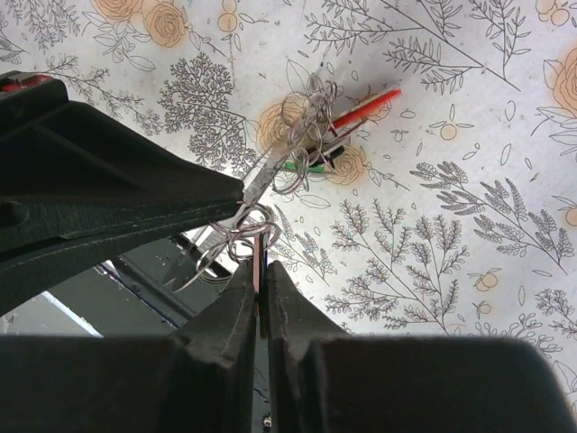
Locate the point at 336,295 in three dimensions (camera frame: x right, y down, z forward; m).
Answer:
(0.034, 0.056, 0.279)

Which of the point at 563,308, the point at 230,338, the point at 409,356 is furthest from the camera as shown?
the point at 563,308

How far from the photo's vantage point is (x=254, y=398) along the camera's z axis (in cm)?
8.2

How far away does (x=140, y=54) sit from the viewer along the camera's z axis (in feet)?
0.849

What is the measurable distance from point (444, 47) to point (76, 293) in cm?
32.9

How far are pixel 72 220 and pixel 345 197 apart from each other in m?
0.175

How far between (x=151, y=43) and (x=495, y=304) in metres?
0.285

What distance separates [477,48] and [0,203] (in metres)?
0.238

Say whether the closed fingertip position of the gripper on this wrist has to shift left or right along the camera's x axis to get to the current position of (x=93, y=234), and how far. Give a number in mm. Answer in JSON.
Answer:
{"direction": "left", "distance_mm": 57}

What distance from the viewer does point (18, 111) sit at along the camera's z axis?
0.432 feet

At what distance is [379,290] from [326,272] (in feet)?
0.123

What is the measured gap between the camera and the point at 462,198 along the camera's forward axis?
24.6 centimetres

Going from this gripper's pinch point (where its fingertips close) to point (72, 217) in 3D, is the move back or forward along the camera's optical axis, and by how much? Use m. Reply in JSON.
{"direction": "back", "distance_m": 0.028}

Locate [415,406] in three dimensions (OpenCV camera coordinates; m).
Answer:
(0.010, 0.015, 0.030)

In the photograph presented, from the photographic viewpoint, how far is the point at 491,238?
24.9 cm

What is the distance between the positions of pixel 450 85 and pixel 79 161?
7.90 inches

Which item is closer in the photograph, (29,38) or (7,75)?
(7,75)

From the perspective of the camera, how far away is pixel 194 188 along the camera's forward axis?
146 mm

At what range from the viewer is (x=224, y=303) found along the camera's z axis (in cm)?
9.7

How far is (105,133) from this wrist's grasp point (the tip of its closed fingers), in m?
0.085

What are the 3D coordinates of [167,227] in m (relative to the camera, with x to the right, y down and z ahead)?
(-0.045, 0.004, 0.142)

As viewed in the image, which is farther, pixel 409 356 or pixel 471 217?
pixel 471 217

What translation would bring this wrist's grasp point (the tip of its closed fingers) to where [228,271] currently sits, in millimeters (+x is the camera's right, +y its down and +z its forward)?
(-35, 21, 142)

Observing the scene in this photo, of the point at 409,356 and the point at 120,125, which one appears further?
the point at 120,125

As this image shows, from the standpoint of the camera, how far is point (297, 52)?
240 mm

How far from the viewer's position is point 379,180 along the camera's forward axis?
0.253 metres

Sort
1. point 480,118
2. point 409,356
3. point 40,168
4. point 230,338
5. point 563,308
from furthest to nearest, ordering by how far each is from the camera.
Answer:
point 563,308 → point 480,118 → point 40,168 → point 230,338 → point 409,356
